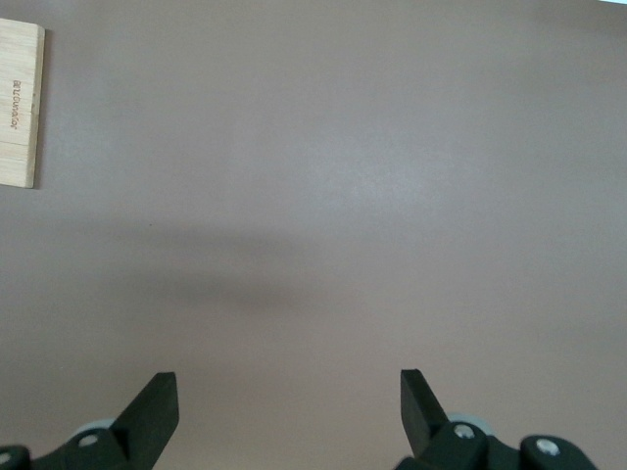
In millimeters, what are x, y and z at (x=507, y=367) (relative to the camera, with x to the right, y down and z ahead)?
(317, 216, 620)

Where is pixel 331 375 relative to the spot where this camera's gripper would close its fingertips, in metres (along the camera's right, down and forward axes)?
(0.037, 0.168, 0.455)

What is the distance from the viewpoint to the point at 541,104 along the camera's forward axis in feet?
1.898

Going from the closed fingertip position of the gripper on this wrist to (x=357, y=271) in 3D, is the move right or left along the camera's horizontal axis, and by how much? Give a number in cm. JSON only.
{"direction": "right", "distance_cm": 7.6}

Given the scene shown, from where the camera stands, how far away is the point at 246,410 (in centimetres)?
62.4

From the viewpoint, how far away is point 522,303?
60.9 centimetres

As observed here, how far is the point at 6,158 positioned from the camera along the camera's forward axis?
1.837ft

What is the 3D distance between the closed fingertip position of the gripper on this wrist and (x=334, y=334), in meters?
0.461

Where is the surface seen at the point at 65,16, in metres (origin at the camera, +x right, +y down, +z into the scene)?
(-0.373, -0.329, 0.560)

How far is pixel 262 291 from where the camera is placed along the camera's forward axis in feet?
1.983

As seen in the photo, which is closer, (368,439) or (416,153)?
(416,153)

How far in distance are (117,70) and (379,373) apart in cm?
62.8

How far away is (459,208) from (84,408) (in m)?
0.693

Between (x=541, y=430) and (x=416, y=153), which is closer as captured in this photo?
(x=416, y=153)

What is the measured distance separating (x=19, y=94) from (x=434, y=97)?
61.8cm

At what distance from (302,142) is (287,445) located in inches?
19.57

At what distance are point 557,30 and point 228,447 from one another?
84.2cm

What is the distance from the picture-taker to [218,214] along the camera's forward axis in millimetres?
592

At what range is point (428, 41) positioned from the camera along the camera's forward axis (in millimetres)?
568

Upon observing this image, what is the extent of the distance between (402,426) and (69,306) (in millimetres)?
579

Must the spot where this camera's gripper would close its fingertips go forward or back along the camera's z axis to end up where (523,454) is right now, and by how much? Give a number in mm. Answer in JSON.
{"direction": "back", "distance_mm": 67}

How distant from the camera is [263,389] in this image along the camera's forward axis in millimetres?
621

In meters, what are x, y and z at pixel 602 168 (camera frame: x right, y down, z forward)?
(0.449, -0.106, 0.589)

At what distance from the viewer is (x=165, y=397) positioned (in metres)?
0.137
